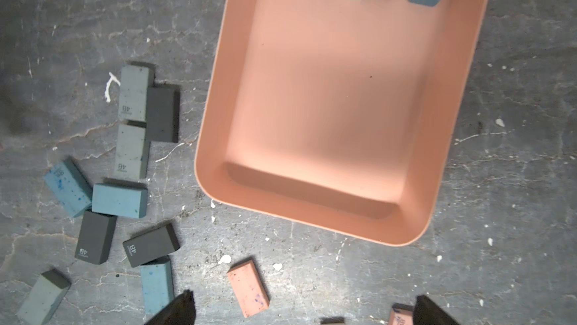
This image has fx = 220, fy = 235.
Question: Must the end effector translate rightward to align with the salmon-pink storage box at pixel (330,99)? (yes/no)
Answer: Yes.

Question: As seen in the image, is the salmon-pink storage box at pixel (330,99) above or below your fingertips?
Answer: Above.

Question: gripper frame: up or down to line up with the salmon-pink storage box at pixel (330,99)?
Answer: Up.

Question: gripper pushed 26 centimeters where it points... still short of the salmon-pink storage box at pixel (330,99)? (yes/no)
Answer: No.

